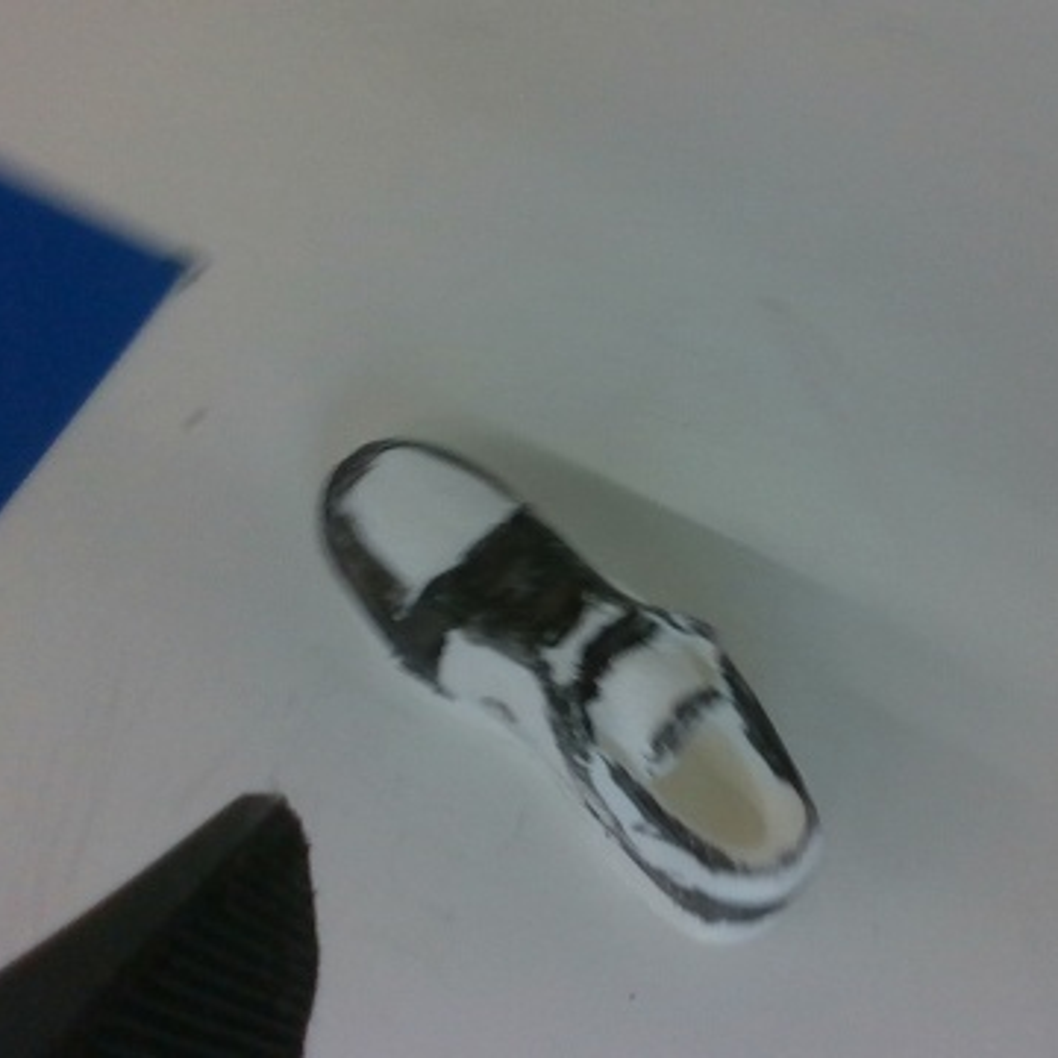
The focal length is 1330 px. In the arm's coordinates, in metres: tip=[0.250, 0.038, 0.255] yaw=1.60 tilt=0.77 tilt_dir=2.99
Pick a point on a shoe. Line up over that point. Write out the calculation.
Shoe: at (565, 677)
Where the gripper would land: (512, 1010)
Gap right in the image: about 0.005 m
Gap up in the image: about 0.072 m
Image right, in the arm's axes = (cos(yaw), sin(yaw)) = (cos(1.60), sin(1.60)) = (-0.029, 1.000)
Image up, in the arm's axes = (-sin(yaw), cos(yaw)) = (-1.000, -0.029)
Move = gap right * image right + gap up * image up = 0.005 * (-0.029, 1.000) + 0.072 * (-1.000, -0.029) = (-0.072, 0.003) m
Goal = tip + move = (0.250, 0.038) + (-0.072, 0.003) = (0.178, 0.041) m
Length of the move = sqrt((-0.072)^2 + 0.003^2) = 0.072 m
Already lined up (within 0.02 m)? 0.072 >= 0.02, so no
